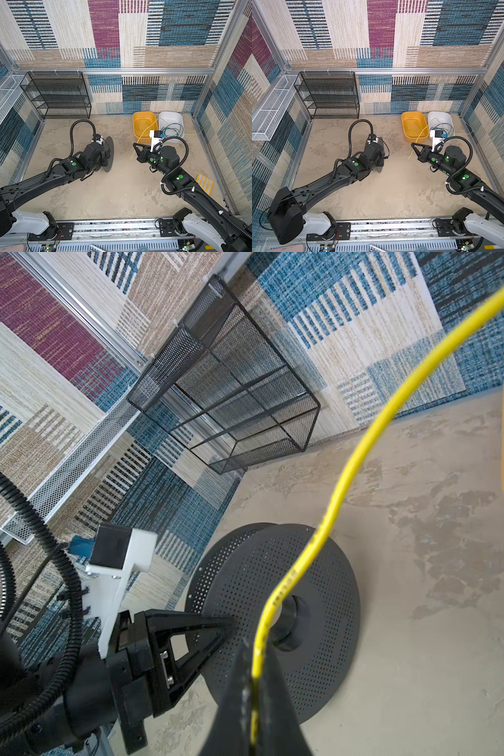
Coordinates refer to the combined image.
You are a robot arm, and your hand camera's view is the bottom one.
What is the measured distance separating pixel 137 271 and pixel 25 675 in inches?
26.31

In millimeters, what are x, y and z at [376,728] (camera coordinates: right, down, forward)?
(129, 216, 293)

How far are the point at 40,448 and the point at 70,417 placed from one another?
0.323 ft

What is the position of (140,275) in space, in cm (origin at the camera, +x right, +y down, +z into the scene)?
(-22.8, -43.6, 57.4)

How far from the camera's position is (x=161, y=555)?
2.632 ft

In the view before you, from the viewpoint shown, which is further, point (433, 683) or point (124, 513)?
point (124, 513)

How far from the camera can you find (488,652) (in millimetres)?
266

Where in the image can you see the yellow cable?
(349, 469)

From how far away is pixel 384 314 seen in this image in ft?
1.48

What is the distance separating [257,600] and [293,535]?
0.07 metres

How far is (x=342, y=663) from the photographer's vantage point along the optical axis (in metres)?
0.33

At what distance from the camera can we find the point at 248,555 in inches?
11.22

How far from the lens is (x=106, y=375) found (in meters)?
0.75

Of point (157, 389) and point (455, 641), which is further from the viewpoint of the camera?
point (157, 389)

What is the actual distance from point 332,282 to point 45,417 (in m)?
0.66

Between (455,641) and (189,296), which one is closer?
(455,641)

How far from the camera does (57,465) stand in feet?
2.20

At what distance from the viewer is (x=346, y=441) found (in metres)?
0.62
